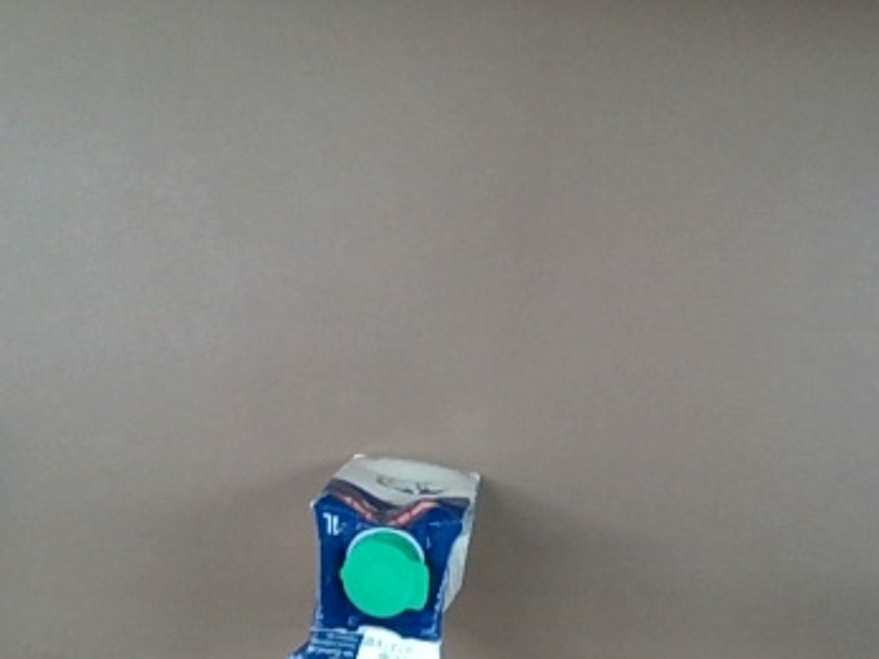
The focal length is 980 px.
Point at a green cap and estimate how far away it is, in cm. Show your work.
Position in the image: (385, 569)
Opposite edges: (373, 531), (395, 614)
Size in the image = sqrt((395 - 373)^2 + (614 - 531)^2) = 86 px
Real size ≈ 3.4 cm
Depth = focal length * real size / size in the image = 980 * 3.4 / 86 = 38.7 cm
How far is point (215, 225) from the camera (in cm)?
57.6
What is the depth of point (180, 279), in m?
0.577
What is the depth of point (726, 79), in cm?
56.2
